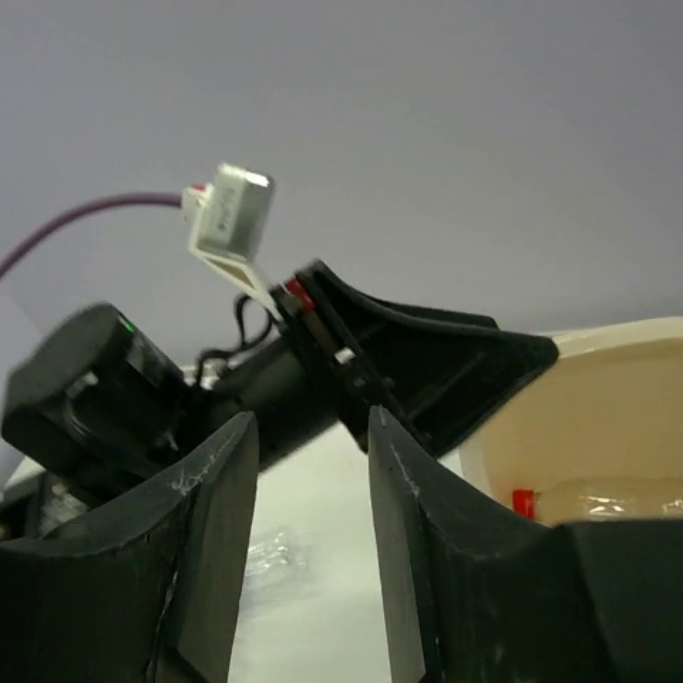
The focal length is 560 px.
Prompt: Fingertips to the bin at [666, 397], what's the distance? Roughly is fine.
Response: approximately 37 cm

